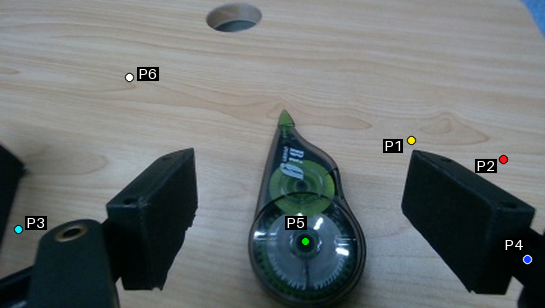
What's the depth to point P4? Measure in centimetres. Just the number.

6.1

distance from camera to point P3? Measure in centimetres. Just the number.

14.0

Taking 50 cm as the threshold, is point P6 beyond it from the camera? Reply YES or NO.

NO.

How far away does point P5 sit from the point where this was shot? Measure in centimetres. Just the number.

11.7

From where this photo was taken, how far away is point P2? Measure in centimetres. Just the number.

15.4

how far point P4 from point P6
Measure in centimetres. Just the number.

23.1

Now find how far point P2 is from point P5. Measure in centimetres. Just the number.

12.5

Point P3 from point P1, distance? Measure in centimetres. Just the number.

21.6

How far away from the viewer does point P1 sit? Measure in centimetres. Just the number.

16.4

